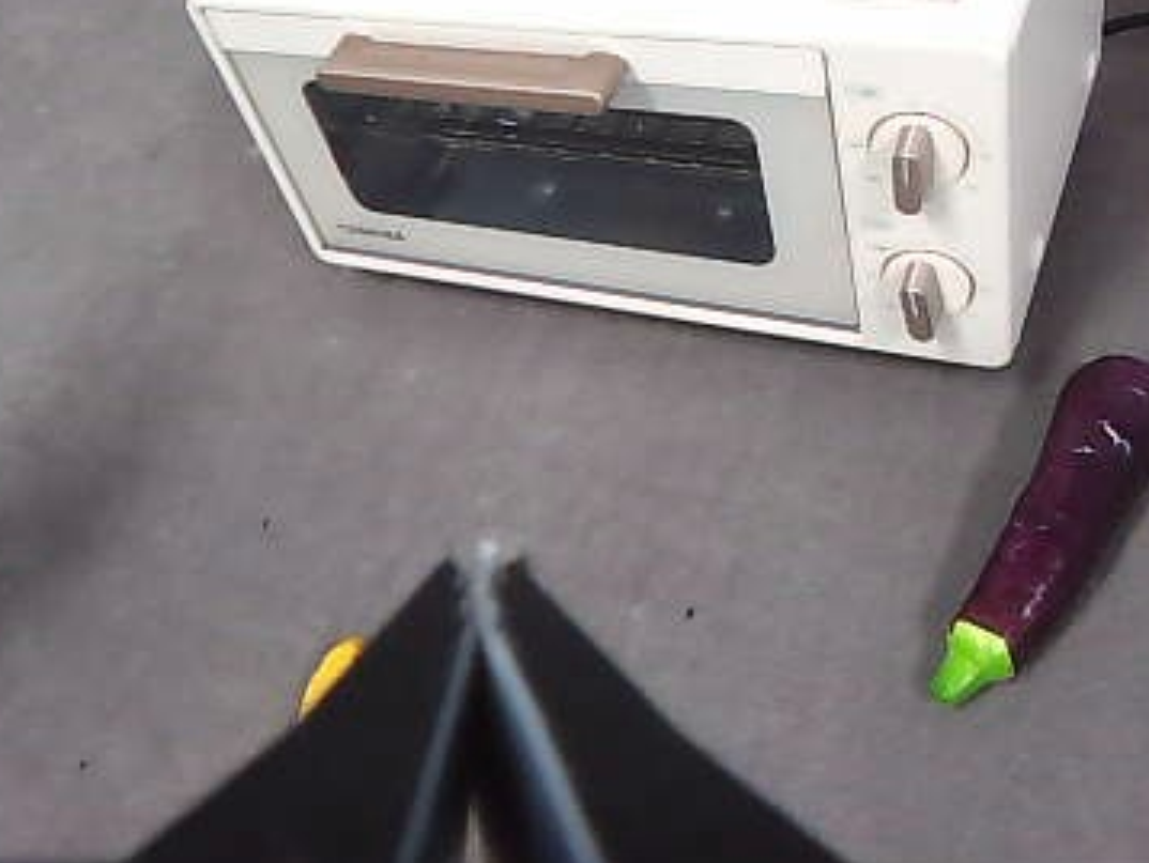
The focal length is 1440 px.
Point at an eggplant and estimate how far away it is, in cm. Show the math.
Location: (1112, 428)
Endpoints: (1012, 516), (1099, 557)
Size in the image = sqrt((1099 - 1012)^2 + (557 - 516)^2) = 96 px
Physical size: about 3.6 cm
Distance = focal length * physical size / size in the image = 1440 * 3.6 / 96 = 54.0 cm
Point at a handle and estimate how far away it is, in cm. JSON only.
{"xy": [441, 75], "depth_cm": 59.4}
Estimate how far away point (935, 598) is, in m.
0.590
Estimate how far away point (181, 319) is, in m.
0.810
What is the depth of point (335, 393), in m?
0.745
